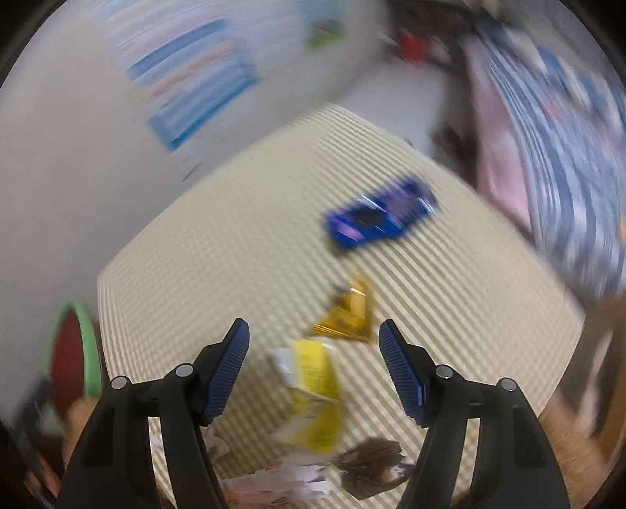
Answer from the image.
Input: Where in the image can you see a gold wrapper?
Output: (348,313)
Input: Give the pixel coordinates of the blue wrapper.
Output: (380,219)
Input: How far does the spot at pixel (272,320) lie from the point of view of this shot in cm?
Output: 24.0 centimetres
